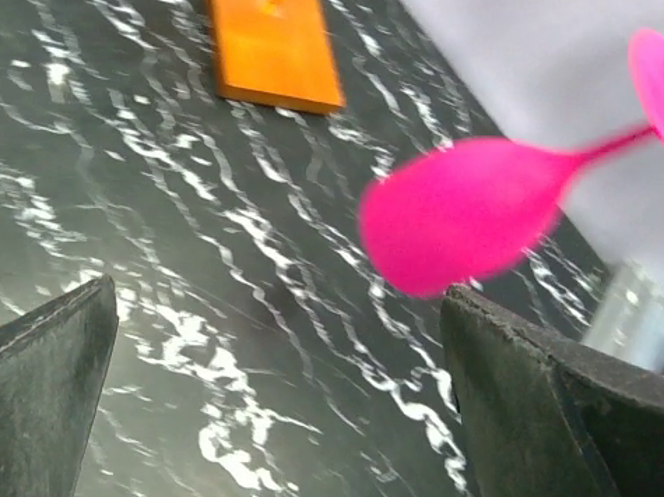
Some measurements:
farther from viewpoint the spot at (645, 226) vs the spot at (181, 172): the spot at (645, 226)
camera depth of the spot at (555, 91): 68.1 centimeters
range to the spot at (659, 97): 21.8 centimeters
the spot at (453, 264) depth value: 30.9 centimeters
